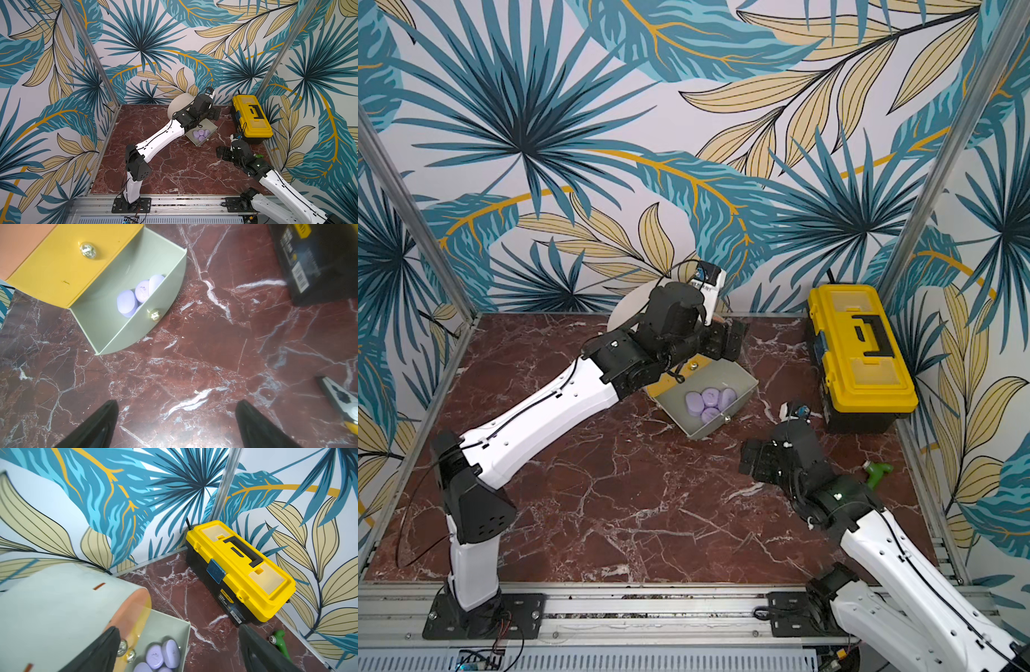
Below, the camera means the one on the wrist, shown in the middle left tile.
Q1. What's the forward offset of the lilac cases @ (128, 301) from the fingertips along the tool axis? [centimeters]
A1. Around 21.0 centimeters to go.

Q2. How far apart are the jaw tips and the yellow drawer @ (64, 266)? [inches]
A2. Something like 10.0 inches.

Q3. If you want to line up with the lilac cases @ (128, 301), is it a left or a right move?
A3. Left for the lilac cases @ (128, 301).

